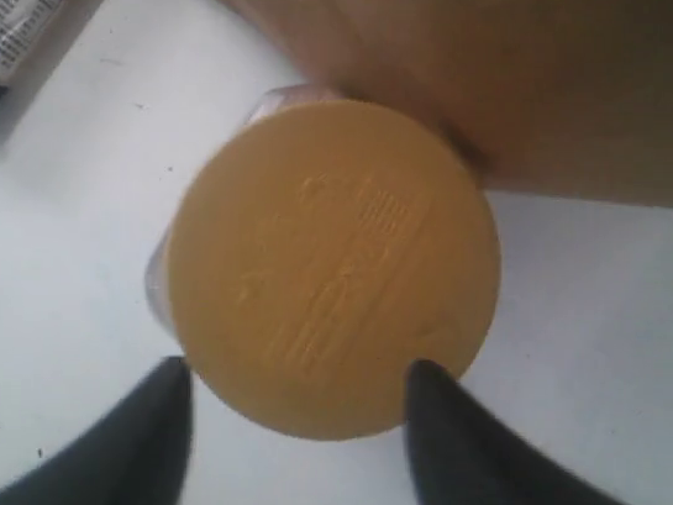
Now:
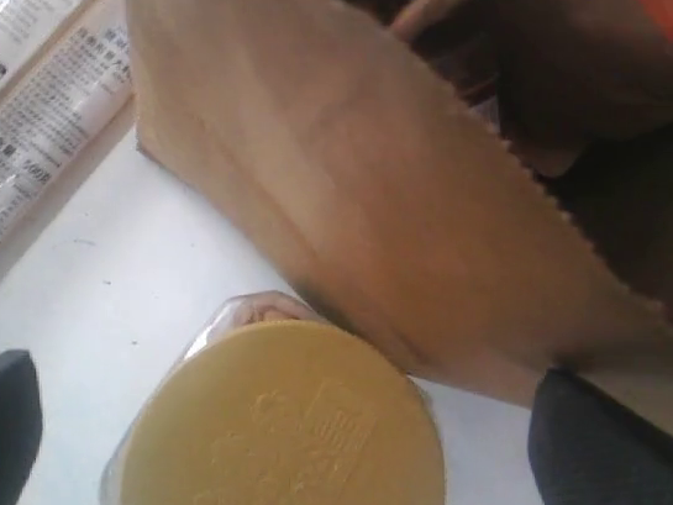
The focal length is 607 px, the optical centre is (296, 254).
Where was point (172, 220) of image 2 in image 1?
[203, 36]
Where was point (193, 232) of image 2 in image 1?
[225, 50]
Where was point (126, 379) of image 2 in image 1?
[163, 204]
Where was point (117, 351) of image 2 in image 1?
[153, 175]
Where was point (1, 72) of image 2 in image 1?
out of view
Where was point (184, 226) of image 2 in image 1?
[216, 43]
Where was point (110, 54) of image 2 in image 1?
out of view
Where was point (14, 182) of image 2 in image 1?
out of view
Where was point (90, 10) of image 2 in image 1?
out of view
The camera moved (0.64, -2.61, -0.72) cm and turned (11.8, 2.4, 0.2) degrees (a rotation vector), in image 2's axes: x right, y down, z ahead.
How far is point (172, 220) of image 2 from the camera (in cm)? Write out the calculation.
Same point in image 1: (203, 36)
Lens distortion: small
Without the rotation = (203, 36) rotated by (-11.8, -2.4, -0.2) degrees = (182, 169)
Parallax in y = 169 - 220 = -51 px
Pixels from centre = 169 - 254 = -85 px
Depth = (focal length * move down - pixels from centre * move ahead) / parallax = (607 * (-2.61) - (-85) * (-0.72)) / (-51) = (-1584.27 - 61.2) / (-51) = -1645.47 / (-51) = 32.3 cm
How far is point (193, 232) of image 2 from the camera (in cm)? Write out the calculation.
Same point in image 1: (225, 50)
Lens distortion: small
Without the rotation = (225, 50) rotated by (-11.8, -2.4, -0.2) degrees = (202, 181)
Parallax in y = 181 - 232 = -51 px
Pixels from centre = 181 - 254 = -73 px
Depth = (focal length * move down - pixels from centre * move ahead) / parallax = (607 * (-2.61) - (-73) * (-0.72)) / (-51) = (-1584.27 - 52.56) / (-51) = -1636.83 / (-51) = 32.1 cm
